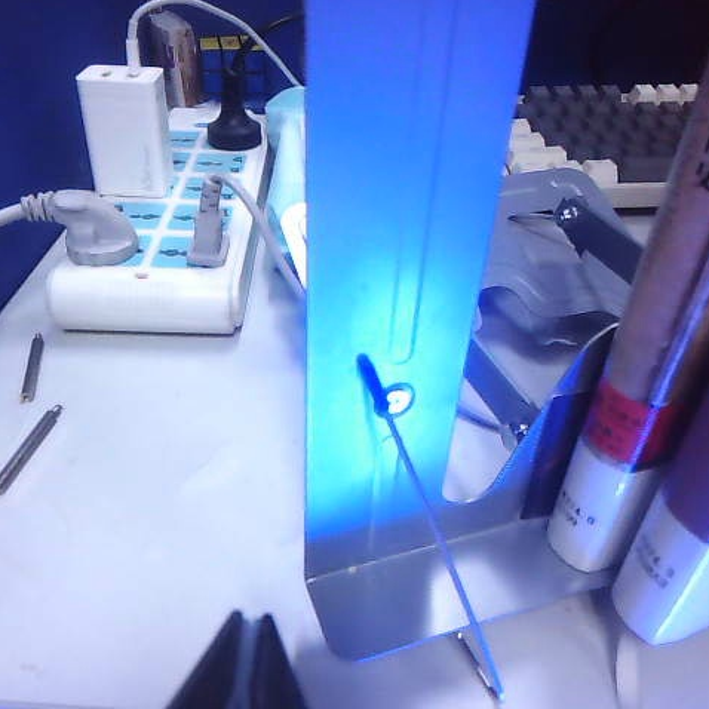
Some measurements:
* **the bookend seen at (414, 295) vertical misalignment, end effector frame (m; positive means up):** 0.015
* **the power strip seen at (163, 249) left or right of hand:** left
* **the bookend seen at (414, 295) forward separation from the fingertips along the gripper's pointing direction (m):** 0.080
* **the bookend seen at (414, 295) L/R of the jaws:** right
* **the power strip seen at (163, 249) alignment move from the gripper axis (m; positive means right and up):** -0.073, -0.043
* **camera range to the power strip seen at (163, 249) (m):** 0.351
